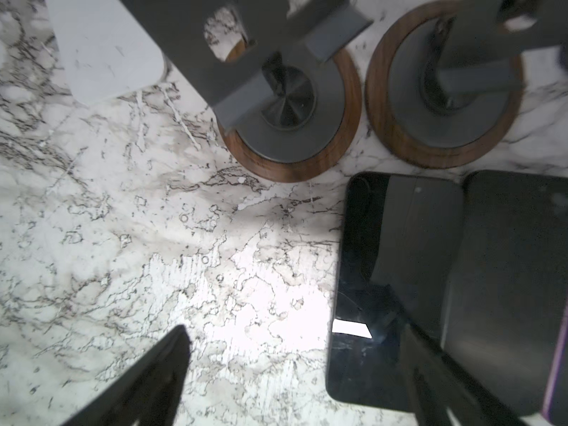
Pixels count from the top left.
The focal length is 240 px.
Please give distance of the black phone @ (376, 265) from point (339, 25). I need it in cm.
12.3 cm
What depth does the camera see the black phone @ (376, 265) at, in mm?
151 mm
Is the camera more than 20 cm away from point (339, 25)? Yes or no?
no
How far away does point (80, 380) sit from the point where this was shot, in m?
0.190 m
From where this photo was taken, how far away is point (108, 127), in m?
0.167 m
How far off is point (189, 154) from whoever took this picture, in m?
0.164 m
